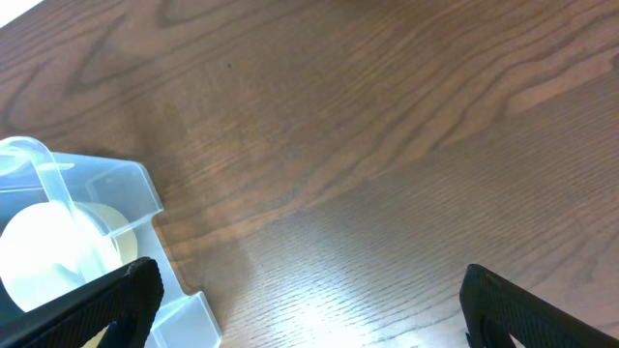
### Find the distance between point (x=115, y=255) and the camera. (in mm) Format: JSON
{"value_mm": 262}

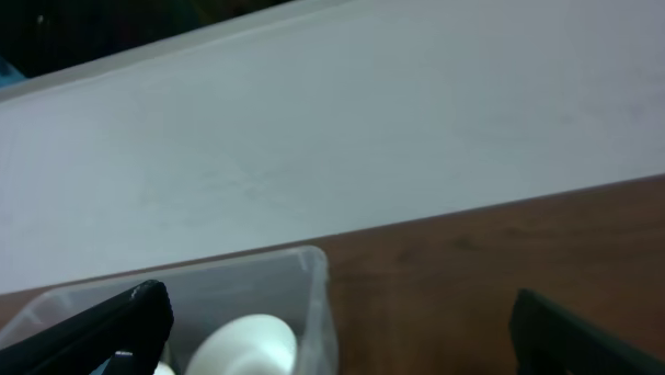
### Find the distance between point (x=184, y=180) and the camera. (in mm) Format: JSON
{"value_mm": 593}

